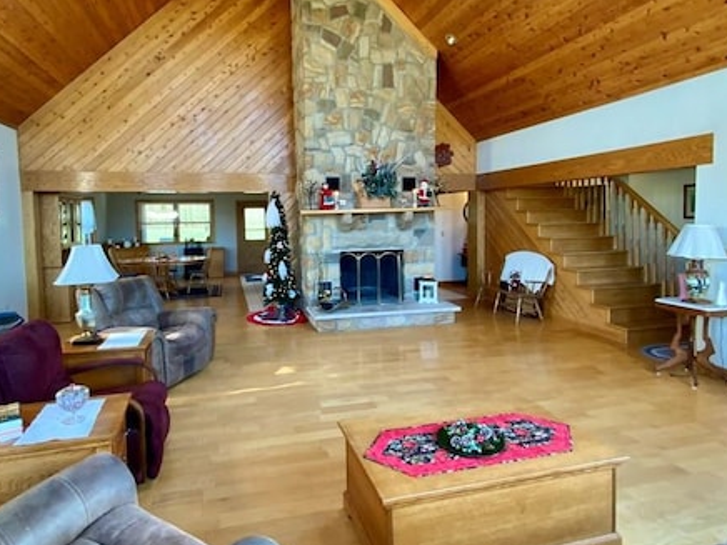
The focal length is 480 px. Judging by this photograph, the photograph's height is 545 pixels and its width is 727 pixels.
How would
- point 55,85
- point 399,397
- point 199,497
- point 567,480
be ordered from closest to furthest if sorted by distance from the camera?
point 567,480 → point 199,497 → point 399,397 → point 55,85

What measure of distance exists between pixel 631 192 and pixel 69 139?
295 inches

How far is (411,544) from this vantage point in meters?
1.96

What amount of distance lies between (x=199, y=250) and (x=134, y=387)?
23.6 feet

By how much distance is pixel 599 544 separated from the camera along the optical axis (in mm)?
2226

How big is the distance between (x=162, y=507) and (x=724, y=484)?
299 cm

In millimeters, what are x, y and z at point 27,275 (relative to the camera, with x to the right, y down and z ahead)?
(-4485, 45, 6114)

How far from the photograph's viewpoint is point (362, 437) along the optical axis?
2.33 metres

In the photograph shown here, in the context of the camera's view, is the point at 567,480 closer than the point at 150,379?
Yes

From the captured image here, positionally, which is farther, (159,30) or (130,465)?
(159,30)

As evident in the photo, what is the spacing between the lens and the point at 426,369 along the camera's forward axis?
15.4 ft

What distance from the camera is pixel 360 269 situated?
6.74m

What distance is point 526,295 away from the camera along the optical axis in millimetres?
6682

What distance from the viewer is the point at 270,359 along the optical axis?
4.97 meters

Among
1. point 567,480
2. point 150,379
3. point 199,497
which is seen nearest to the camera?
point 567,480

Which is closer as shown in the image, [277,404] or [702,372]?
[277,404]

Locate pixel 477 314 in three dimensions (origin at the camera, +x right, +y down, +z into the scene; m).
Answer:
(1.58, 0.57, 7.08)

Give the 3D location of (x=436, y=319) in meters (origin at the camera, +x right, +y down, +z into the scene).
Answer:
(0.91, 0.59, 6.43)

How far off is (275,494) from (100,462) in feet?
3.84

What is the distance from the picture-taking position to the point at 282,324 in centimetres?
644

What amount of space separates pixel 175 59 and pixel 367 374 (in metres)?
5.01

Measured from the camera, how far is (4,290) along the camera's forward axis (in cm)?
550

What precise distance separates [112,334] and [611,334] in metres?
5.23
